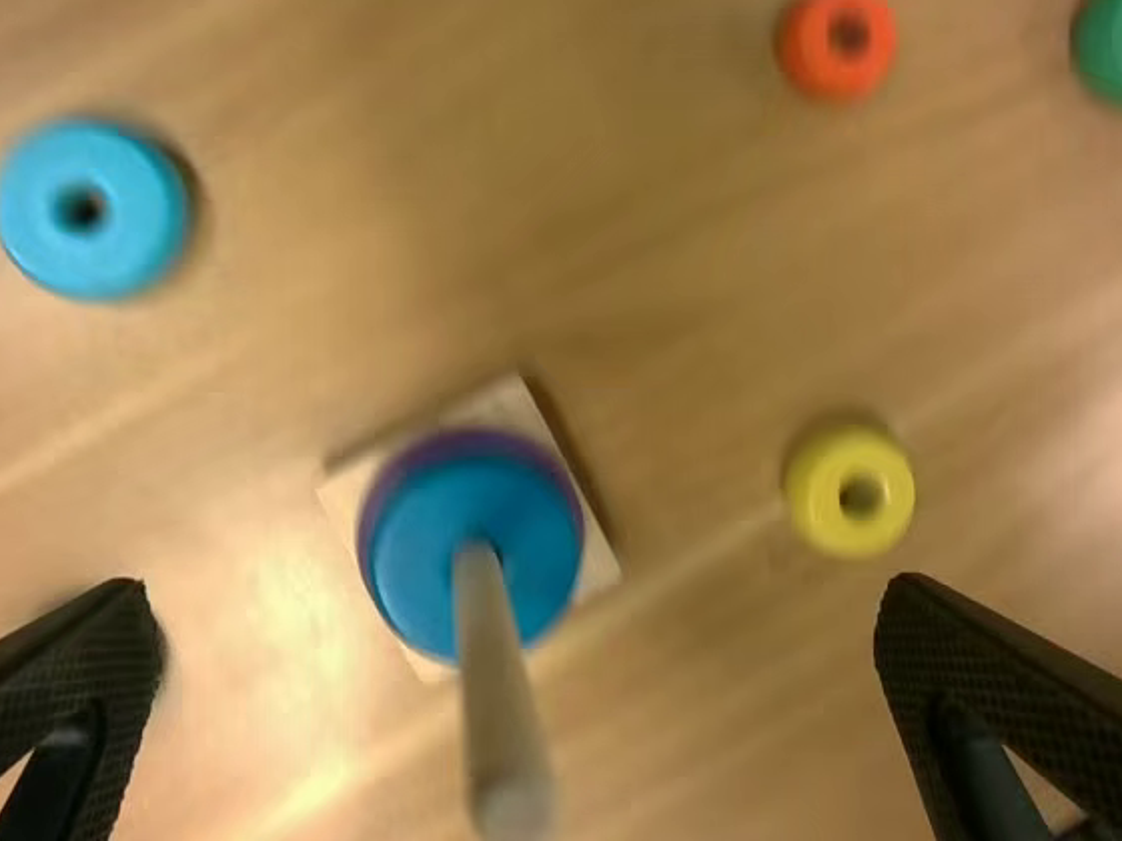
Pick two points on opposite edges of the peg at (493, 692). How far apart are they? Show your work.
Actual span ≈ 1.3 cm
Endpoints: (462, 696), (532, 689)
Span in pixels = sqrt((532 - 462)^2 + (696 - 689)^2) = 70 px
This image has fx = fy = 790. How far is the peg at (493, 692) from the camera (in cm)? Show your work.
Depth = focal length * actual span / span in pixels = 790 * 1.3 / 70 = 14.7 cm
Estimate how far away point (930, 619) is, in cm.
7.4
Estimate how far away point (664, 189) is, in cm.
30.3
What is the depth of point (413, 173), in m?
0.293
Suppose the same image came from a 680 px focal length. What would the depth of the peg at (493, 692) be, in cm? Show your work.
Depth = focal length * actual span / span in pixels = 680 * 1.3 / 70 = 12.6 cm
